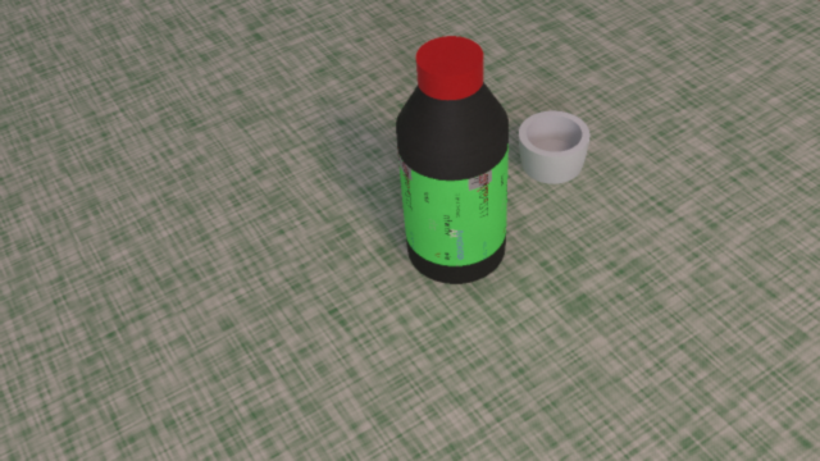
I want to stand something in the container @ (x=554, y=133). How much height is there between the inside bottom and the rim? about 17 millimeters
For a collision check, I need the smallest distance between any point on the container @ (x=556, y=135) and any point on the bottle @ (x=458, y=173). about 40 millimeters
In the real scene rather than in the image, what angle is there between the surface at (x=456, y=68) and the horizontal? about 1°
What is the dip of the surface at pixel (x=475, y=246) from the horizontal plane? about 90°
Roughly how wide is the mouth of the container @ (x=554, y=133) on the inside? about 32 millimeters
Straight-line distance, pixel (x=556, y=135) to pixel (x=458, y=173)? about 140 millimeters
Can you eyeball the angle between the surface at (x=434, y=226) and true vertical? about 0°
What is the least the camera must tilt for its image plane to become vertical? about 47°
